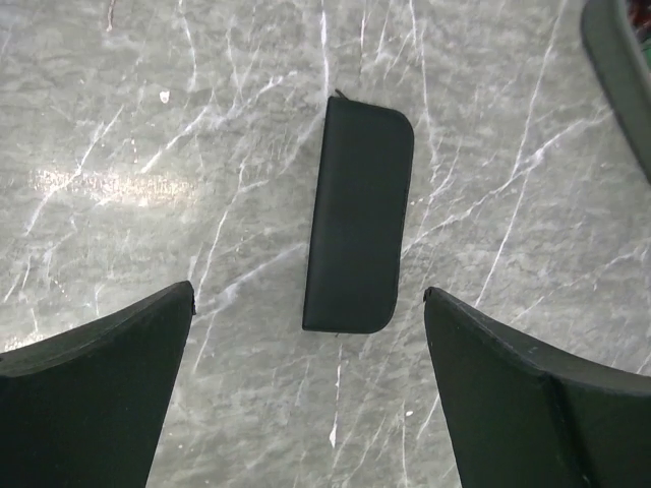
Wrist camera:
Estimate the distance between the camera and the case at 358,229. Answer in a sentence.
Seen from the camera, the case at 358,229 lies at a depth of 38.9 cm.

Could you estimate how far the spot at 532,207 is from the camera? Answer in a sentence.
Relative to the camera, the spot at 532,207 sits at a depth of 46.6 cm.

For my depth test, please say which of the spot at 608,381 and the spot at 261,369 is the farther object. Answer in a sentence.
Measured from the camera, the farther of the spot at 608,381 and the spot at 261,369 is the spot at 261,369.

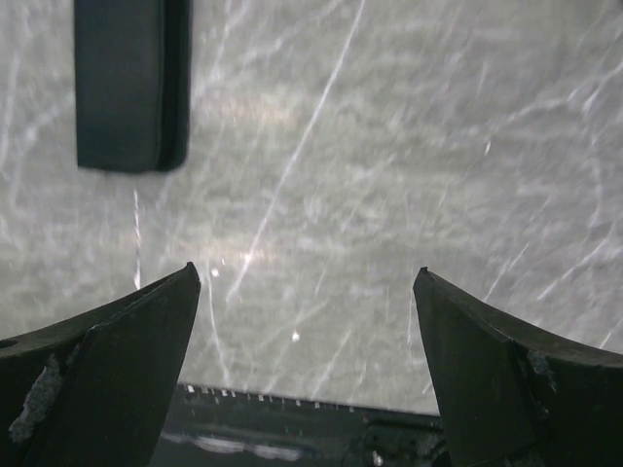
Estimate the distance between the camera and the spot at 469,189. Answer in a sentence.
Seen from the camera, the spot at 469,189 lies at a depth of 35.6 cm.

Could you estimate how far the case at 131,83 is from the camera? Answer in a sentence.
Relative to the camera, the case at 131,83 sits at a depth of 34.5 cm.

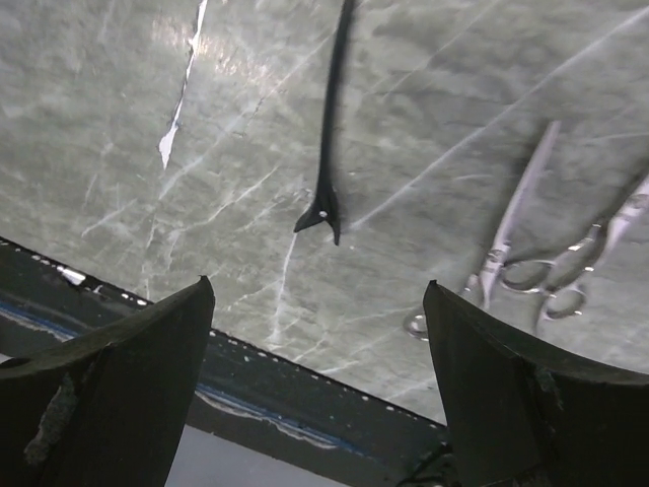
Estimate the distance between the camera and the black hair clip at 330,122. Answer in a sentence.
Seen from the camera, the black hair clip at 330,122 lies at a depth of 19.1 cm.

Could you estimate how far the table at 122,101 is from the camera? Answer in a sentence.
Relative to the camera, the table at 122,101 sits at a depth of 20.0 cm.

